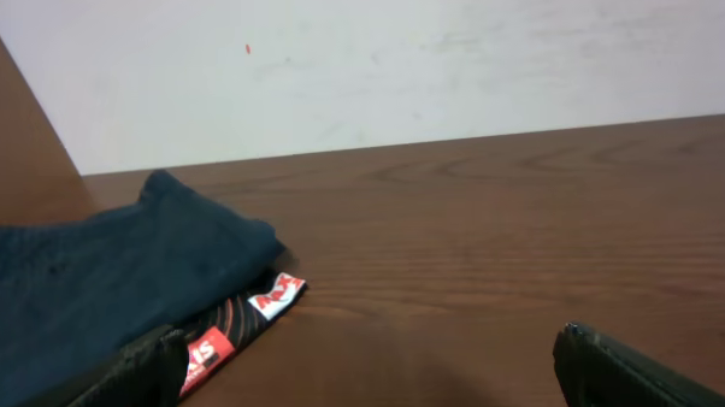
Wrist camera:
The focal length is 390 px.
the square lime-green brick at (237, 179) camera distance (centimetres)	Not in view.
white wall (x, y)	(382, 62)
